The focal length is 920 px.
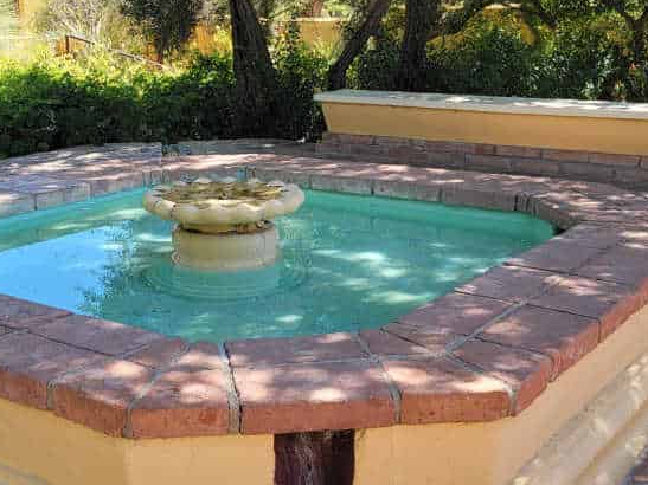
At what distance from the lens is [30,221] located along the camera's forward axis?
4.94 meters

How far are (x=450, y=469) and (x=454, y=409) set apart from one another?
0.20 metres

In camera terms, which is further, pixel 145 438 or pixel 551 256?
pixel 551 256

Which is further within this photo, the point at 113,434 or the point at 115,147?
the point at 115,147

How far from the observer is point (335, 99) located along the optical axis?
26.4 ft

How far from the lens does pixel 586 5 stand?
35.2ft

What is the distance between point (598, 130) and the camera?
718 cm

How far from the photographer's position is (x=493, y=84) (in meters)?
8.89

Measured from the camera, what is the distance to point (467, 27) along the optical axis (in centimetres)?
1139

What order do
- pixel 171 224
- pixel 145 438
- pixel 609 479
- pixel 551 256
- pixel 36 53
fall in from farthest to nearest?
pixel 36 53 → pixel 171 224 → pixel 551 256 → pixel 609 479 → pixel 145 438

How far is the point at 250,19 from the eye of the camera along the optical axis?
8713 millimetres

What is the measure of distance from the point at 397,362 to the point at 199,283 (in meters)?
1.76

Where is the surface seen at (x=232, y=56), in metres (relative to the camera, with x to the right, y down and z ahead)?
(-0.94, -1.91, 9.32)

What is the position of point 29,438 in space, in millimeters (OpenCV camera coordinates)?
(-815, 542, 2457)

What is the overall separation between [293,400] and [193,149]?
5.09m

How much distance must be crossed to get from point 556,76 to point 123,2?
14.0ft

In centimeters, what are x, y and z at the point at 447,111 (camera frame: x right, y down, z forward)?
(99, -107, 766)

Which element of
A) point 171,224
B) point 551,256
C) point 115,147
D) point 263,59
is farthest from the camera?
point 263,59

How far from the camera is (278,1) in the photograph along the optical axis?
10.1 metres

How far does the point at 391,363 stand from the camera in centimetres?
258

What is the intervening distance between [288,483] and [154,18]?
23.5ft

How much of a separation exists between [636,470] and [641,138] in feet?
14.6

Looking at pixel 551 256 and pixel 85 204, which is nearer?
pixel 551 256
